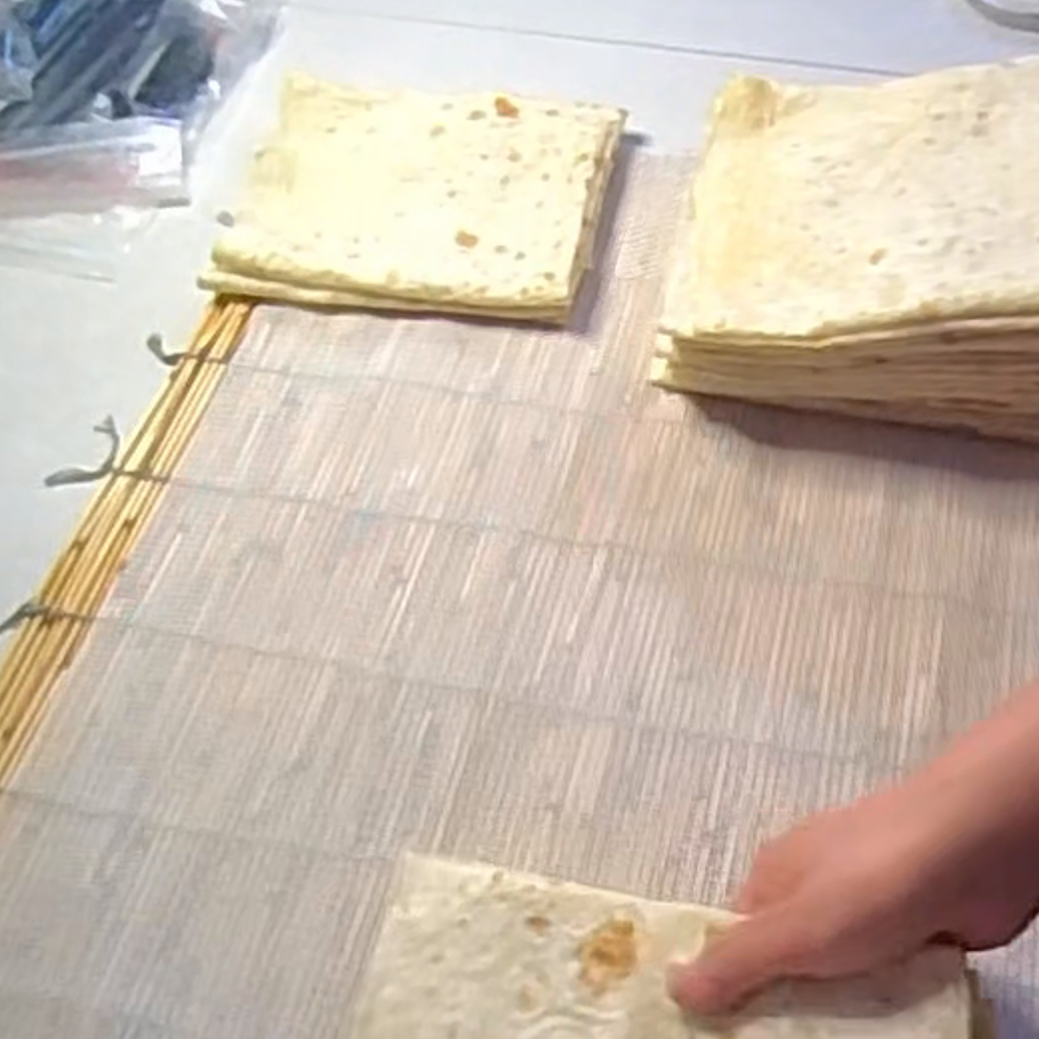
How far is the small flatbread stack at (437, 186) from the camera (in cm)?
71.0
